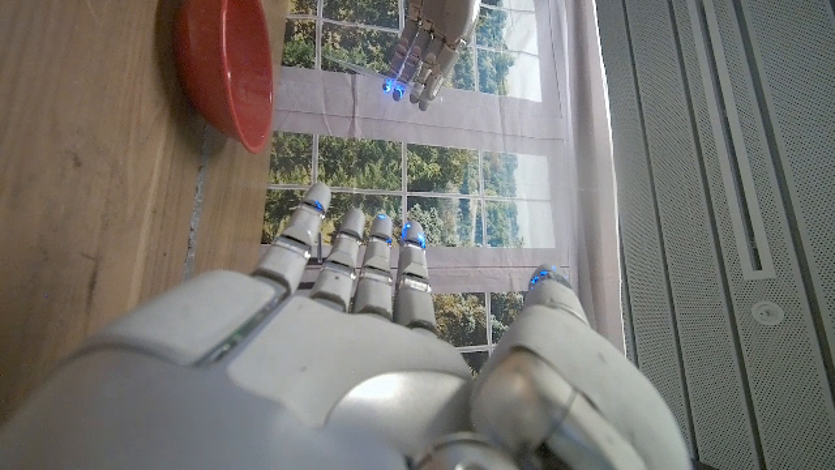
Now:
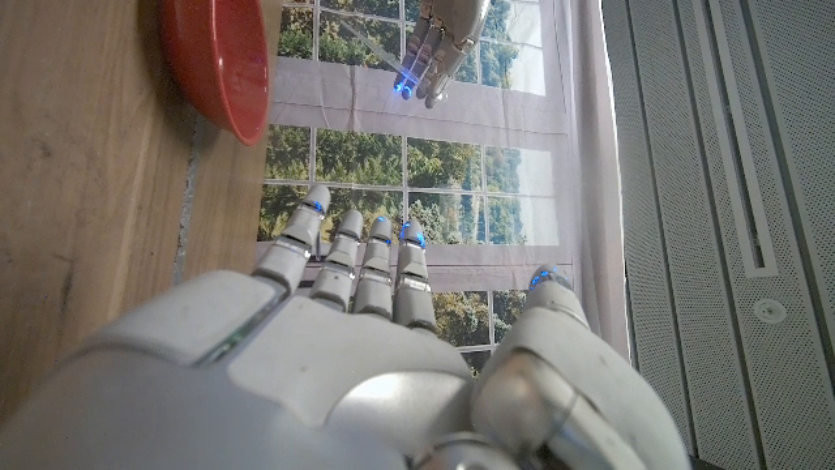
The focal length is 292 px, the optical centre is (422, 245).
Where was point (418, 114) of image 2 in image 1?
[416, 120]
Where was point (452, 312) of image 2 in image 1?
[450, 313]
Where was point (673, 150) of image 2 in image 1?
[671, 154]
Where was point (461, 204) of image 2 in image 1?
[459, 208]
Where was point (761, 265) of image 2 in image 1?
[758, 268]
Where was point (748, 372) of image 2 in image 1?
[747, 374]
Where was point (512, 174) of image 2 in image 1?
[509, 178]
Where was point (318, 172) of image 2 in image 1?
[320, 178]
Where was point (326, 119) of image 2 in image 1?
[328, 126]
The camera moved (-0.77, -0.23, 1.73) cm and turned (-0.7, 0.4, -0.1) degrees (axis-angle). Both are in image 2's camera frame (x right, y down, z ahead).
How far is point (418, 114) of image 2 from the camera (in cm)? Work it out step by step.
Same point in image 1: (416, 120)
Lens distortion: small, but non-square pixels can throw off triangulation
Estimated depth ≈ 68.2 cm
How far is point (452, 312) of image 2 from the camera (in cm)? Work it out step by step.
Same point in image 1: (450, 313)
Lens distortion: small
Without the rotation = (450, 313) rotated by (0.7, -0.4, 0.1) degrees = (448, 309)
Disparity in x = 448 - 452 = -4 px, too small to triangulate
Estimated depth ≈ 63.9 cm
